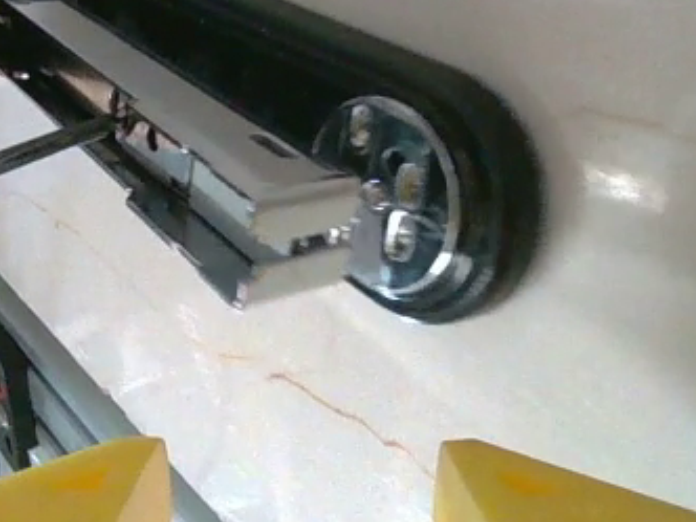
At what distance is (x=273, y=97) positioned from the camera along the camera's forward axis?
0.13 m

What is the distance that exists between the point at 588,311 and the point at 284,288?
0.04 meters

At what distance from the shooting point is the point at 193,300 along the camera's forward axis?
19.8cm

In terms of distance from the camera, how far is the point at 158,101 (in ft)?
0.40

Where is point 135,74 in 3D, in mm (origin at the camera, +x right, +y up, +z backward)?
(-35, 30, -130)

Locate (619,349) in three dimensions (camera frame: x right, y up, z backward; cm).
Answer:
(3.5, -1.1, -10.9)

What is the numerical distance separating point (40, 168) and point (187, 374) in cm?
8.7

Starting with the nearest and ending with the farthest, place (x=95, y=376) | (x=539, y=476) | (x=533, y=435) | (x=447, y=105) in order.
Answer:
(x=539, y=476), (x=447, y=105), (x=533, y=435), (x=95, y=376)

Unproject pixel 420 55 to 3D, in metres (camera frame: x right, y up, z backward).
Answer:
(0.010, 0.029, -0.116)

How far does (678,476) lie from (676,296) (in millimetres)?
25

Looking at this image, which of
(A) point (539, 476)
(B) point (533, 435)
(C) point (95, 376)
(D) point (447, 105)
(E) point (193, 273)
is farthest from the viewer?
(C) point (95, 376)

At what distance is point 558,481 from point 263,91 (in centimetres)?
7.6

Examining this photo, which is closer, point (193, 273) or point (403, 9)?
point (403, 9)

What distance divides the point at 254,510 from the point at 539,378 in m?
0.11

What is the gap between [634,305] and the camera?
0.10 m

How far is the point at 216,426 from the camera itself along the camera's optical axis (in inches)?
8.32

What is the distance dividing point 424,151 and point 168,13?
0.06m

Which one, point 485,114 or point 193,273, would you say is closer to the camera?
point 485,114

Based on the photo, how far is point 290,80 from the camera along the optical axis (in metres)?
0.12

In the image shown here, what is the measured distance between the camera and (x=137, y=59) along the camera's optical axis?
13.6 centimetres

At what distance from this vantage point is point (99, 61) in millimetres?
133

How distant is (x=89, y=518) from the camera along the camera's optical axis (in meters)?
0.07

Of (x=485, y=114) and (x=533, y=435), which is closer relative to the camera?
(x=485, y=114)
